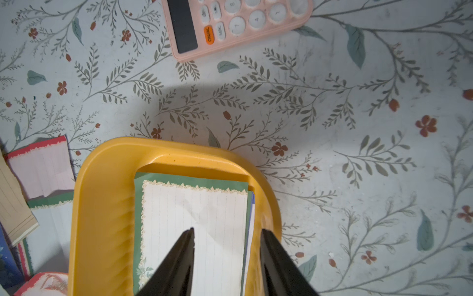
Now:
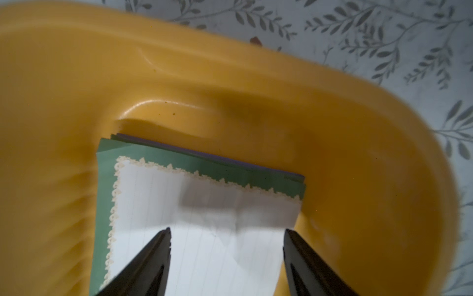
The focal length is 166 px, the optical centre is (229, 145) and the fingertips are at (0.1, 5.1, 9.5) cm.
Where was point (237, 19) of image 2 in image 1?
[215, 103]
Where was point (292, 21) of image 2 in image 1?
[245, 100]
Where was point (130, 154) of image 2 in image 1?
[149, 178]
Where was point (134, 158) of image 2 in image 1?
[151, 180]
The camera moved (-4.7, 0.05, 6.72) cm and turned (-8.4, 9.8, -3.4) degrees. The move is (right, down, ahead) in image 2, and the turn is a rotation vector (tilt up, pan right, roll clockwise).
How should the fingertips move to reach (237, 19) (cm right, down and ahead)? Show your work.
In image 1: (215, 103)
Lens distortion: small
With the camera's turn undone = (215, 103) rotated by (8.4, -9.8, 3.4) degrees = (188, 72)
Parallax in y = 72 - 19 = 53 px
Pixels from centre = 72 - 145 = -73 px
Depth = (focal length * move down - pixels from centre * move ahead) / parallax = (166 * 0.05 - (-73) * 6.72) / 53 = (8.3 - (-490.56)) / 53 = 498.86 / 53 = 9.4 cm
Right of the camera ≈ 0.4 cm
Down from the camera ≈ -6.7 cm
From the fingertips = (right, down, depth) - fingertips = (0.4, -6.7, 9.4) - (0.1, 5.1, 9.5) = (0.3, -11.8, -0.1) cm
Between the fingers? no
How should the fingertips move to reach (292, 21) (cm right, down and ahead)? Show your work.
In image 1: (245, 100)
Lens distortion: small
With the camera's turn undone = (245, 100) rotated by (8.4, -9.8, 3.4) degrees = (220, 73)
Parallax in x = 220 - 292 = -72 px
Pixels from centre = 220 - 229 = -9 px
Depth = (focal length * move right - pixels from centre * move ahead) / parallax = (166 * (-4.7) - (-9) * 6.72) / (-72) = (-780.2 - (-60.48)) / (-72) = -719.72 / (-72) = 10.0 cm
Right of the camera ≈ 3.8 cm
Down from the camera ≈ -7.0 cm
From the fingertips = (right, down, depth) - fingertips = (3.8, -7.0, 10.0) - (0.1, 5.1, 9.5) = (3.7, -12.1, 0.5) cm
Between the fingers? no
